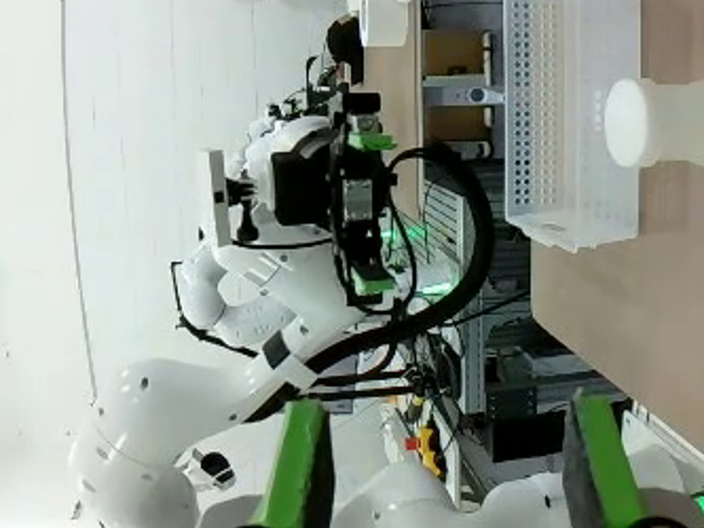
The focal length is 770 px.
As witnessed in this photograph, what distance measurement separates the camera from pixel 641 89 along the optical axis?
402 millimetres

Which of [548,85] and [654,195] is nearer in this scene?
[654,195]

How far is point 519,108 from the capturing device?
88.8cm

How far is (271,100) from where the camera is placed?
445.4cm

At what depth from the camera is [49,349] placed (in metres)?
4.37

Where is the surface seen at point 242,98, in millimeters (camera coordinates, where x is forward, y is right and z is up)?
(4401, -654, 966)

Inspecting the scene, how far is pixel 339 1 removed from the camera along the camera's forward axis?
442.9 centimetres

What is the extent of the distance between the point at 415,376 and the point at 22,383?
3.05m

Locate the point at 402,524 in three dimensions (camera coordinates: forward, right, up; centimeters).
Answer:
(85.4, 5.5, -30.3)

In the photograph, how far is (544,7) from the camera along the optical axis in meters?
0.85

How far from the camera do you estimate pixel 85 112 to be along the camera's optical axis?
4.20 metres

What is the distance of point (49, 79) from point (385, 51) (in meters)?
2.84

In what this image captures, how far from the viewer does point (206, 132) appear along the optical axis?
14.393 ft

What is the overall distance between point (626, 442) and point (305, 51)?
383.2 centimetres

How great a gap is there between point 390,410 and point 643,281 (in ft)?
6.75

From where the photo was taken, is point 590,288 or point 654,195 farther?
point 590,288

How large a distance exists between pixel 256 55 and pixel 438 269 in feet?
9.13

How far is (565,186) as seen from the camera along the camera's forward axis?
2.953 ft

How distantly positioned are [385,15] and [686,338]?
1315 mm

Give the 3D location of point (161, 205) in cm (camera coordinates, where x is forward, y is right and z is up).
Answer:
(439.7, -111.8, 33.4)
